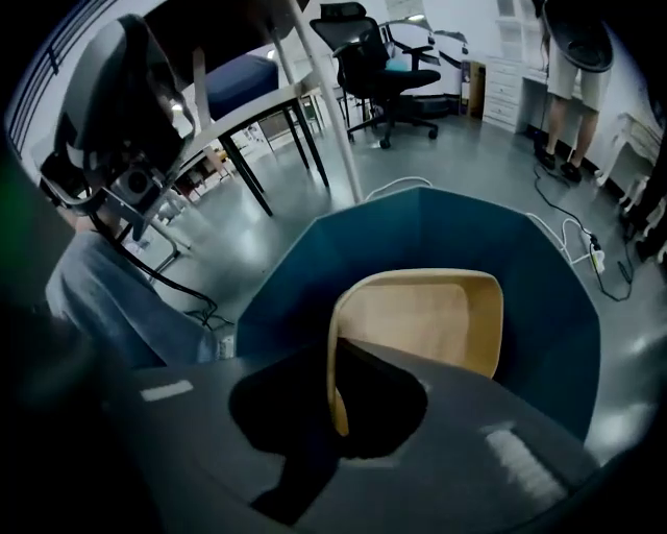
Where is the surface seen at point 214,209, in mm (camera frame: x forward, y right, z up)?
(1082, -987, 438)

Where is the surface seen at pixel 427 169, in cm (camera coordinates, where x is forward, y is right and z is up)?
(59.8, 42.9, 42.4)

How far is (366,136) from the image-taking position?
1.026m

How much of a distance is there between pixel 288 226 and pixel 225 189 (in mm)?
1218

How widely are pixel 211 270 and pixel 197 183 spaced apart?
196.2cm

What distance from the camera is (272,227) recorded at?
66.1cm

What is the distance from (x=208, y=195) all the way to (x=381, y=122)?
1820 mm

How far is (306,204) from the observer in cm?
68.6

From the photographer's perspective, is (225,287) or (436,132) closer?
(225,287)

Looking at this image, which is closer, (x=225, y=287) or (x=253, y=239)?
(x=225, y=287)

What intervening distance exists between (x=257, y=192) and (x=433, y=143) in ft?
3.427

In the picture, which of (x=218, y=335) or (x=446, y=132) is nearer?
(x=218, y=335)

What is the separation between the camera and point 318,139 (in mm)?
1324

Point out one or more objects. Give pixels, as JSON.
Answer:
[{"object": "tan container", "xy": [427, 313]}, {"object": "dark blue trash bin", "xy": [437, 229]}, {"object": "office chair", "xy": [381, 62]}]

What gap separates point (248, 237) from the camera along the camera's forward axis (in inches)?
26.82

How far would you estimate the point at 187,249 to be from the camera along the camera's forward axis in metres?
0.861

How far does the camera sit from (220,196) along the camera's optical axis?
120.7 centimetres

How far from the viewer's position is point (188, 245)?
0.880 m
